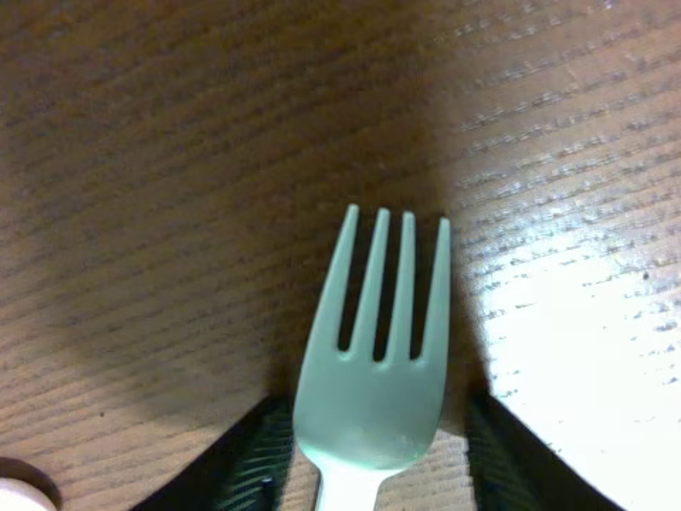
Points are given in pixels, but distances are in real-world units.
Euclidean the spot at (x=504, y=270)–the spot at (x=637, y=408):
4 cm
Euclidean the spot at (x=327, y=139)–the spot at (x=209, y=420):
6 cm
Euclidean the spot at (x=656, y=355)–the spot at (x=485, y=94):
6 cm
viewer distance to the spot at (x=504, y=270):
8 cm
